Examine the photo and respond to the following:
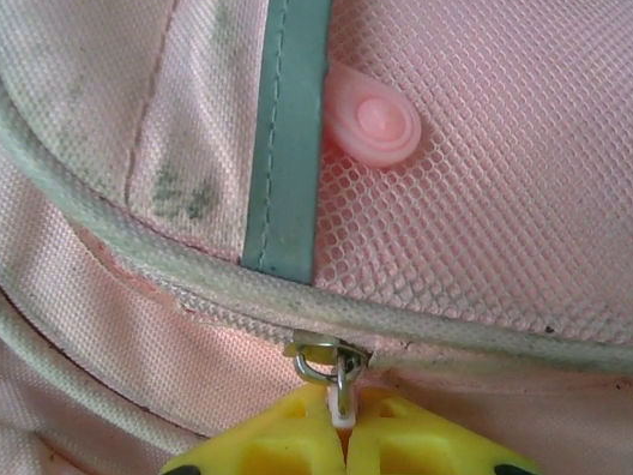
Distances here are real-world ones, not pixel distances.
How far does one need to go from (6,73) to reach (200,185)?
3.3 centimetres

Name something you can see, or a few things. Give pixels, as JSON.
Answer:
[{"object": "metal ring", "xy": [341, 395]}, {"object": "grey-green strip", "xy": [288, 106]}]

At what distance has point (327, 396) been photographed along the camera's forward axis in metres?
0.08

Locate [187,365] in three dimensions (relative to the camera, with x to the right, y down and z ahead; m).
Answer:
(-0.026, 0.026, 0.097)

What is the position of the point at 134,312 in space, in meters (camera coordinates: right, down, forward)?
(-0.037, 0.015, 0.098)

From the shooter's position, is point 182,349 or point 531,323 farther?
point 182,349

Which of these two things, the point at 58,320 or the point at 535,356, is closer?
the point at 535,356

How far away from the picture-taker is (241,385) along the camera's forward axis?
0.10 m

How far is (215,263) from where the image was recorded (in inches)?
2.78

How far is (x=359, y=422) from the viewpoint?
0.247 ft

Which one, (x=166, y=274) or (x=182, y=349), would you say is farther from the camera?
(x=182, y=349)

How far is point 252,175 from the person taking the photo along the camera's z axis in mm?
76

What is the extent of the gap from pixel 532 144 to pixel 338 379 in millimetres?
59

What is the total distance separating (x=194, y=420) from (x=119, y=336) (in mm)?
23

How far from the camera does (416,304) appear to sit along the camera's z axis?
7.2cm

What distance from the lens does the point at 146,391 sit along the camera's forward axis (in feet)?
0.32

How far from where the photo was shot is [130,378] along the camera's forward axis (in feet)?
0.32

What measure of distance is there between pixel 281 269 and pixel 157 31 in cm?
4.8
